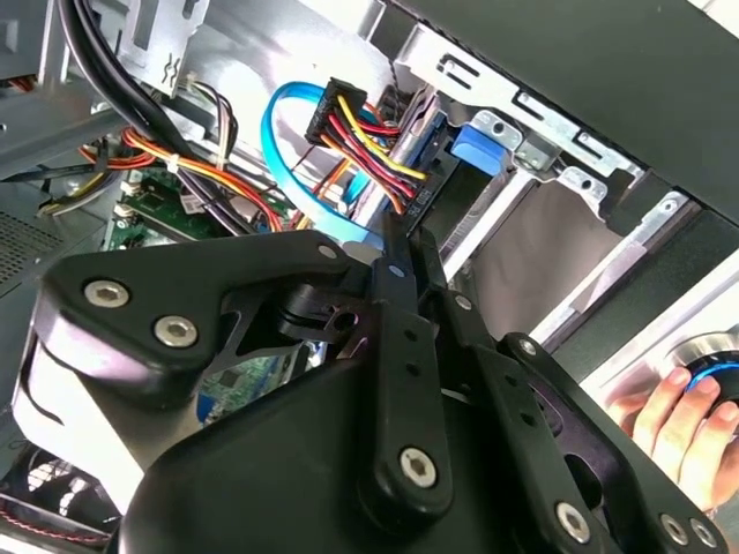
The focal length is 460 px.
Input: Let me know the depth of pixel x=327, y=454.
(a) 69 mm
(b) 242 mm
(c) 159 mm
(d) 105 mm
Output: a
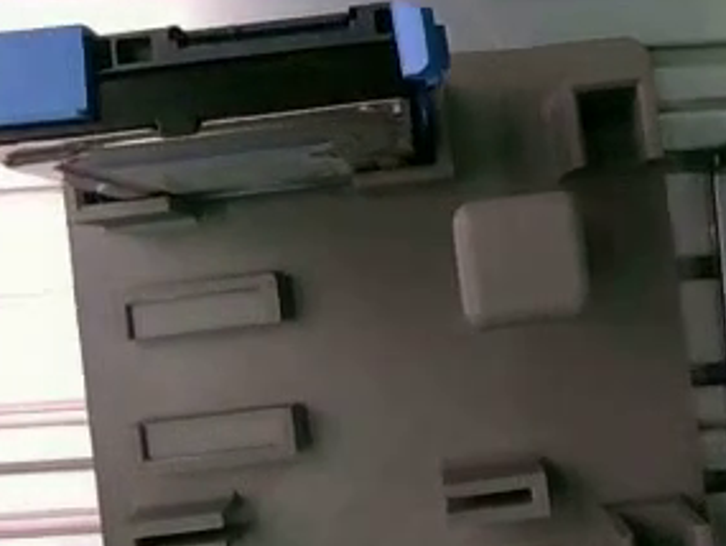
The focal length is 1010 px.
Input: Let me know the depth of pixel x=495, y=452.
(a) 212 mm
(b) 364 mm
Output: b
